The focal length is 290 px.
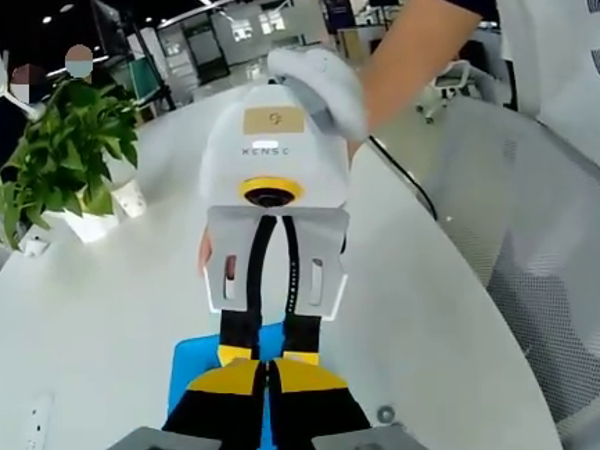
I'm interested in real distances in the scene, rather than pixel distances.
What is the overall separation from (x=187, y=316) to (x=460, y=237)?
36.9 cm

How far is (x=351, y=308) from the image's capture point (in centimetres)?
30.5

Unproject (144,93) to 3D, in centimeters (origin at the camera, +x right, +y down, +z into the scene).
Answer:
(-88.1, -78.3, 141.3)

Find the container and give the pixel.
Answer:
[183, 380]

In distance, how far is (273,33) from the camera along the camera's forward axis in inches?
181.22

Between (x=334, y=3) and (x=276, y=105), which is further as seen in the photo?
(x=334, y=3)

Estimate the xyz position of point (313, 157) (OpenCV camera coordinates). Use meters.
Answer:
(0.006, -0.028, 0.120)

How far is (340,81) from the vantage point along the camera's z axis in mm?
123

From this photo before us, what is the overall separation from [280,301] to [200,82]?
566.9 cm

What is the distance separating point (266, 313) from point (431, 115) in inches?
103.90

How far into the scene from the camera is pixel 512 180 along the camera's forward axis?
0.915 ft

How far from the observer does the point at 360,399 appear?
8.84 inches

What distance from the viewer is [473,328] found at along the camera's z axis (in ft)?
0.807

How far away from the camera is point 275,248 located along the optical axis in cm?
40.6

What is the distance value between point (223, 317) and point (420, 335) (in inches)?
7.81

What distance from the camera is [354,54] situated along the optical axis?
4.517 meters

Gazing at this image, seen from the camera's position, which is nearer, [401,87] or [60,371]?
[401,87]

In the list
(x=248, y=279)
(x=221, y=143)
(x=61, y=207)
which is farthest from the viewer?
(x=61, y=207)
